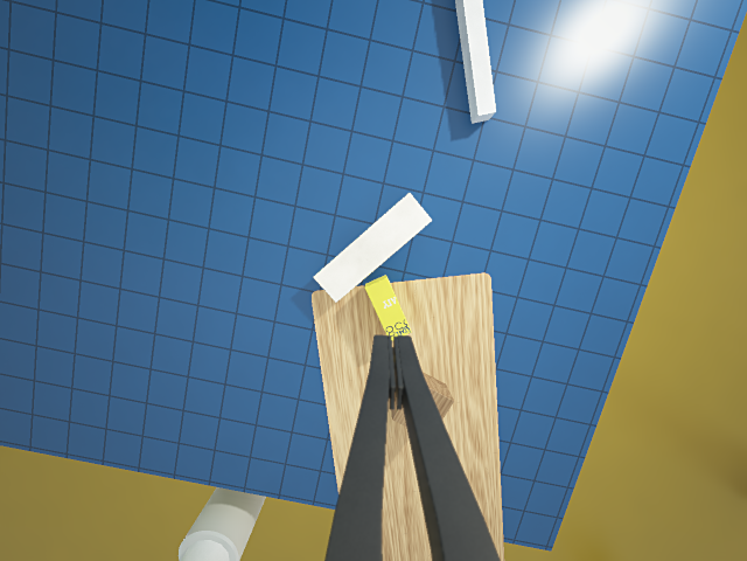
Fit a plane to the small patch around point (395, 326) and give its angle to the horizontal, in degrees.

0°.

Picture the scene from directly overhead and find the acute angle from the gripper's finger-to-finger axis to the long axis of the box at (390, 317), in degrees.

64°.

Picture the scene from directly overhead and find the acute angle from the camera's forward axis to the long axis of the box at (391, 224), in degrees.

51°.

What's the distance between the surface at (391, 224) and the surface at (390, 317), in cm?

11 cm.

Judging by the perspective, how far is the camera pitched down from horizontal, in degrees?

82°.

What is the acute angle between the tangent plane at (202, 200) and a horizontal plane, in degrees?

0°.

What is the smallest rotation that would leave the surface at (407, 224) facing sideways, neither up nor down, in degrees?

90°.

